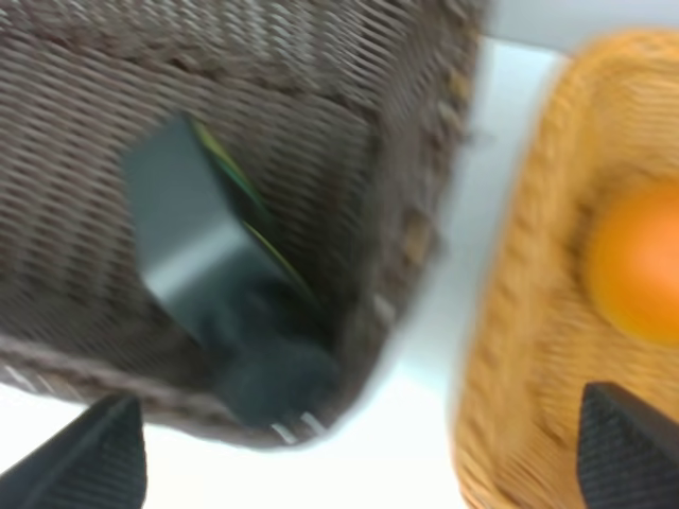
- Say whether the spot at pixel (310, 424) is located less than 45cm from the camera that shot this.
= Yes
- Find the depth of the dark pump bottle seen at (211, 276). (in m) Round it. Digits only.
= 0.21
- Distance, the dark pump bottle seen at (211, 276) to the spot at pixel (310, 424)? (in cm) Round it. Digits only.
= 6
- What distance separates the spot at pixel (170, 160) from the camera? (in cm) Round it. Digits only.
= 23
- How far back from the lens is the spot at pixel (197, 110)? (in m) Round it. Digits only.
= 0.34
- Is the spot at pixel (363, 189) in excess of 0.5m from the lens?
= No
